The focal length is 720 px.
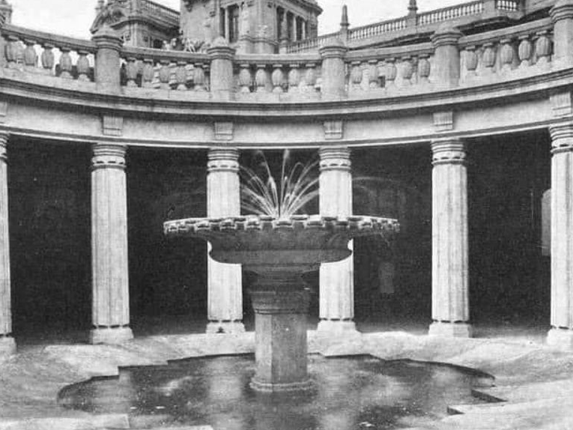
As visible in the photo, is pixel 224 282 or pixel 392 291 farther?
pixel 392 291

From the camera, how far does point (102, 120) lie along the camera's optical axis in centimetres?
1357

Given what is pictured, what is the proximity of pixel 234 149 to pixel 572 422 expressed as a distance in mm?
10105

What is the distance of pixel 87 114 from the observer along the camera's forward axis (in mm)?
13412

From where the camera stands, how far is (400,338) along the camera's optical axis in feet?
34.1

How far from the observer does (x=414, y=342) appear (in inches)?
403

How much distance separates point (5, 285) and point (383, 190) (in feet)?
35.3

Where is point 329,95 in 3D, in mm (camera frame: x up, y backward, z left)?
(2383, -14444, -865)

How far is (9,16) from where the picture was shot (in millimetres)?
29007

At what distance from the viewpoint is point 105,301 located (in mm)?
13440

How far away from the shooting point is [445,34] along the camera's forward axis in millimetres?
13548

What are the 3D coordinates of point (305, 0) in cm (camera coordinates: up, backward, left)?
(1667, -5622, -145)

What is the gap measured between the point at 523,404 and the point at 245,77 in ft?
33.0

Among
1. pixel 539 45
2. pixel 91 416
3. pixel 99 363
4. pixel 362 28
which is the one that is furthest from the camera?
pixel 362 28

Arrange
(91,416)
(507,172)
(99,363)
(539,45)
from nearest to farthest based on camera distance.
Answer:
(91,416)
(99,363)
(539,45)
(507,172)

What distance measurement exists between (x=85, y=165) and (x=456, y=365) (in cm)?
1299

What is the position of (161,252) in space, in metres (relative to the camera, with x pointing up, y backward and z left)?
(-1.02, -19.92, 3.45)

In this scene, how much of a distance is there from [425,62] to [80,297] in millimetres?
10889

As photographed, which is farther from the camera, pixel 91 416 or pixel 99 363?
pixel 99 363

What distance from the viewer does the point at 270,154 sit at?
1687cm

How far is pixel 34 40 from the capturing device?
42.3 feet

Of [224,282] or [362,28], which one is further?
[362,28]

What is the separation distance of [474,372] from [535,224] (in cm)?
1174
